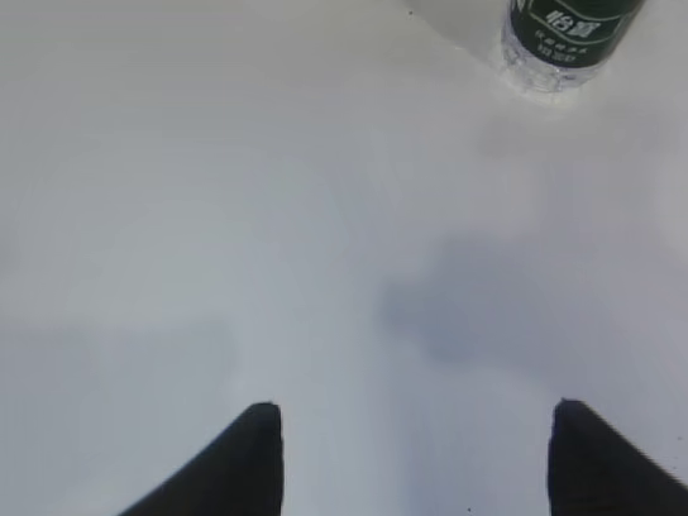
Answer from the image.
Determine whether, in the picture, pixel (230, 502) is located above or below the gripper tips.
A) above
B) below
B
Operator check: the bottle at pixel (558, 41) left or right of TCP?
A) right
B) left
A
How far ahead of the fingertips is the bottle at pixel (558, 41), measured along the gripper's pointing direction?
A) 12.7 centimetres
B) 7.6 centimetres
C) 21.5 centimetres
C
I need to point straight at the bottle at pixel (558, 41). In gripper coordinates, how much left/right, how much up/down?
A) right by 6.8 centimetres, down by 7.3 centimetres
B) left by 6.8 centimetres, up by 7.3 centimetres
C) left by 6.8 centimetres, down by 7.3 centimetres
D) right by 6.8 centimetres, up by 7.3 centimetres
D
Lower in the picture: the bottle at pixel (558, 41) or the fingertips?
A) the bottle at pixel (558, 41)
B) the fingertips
B
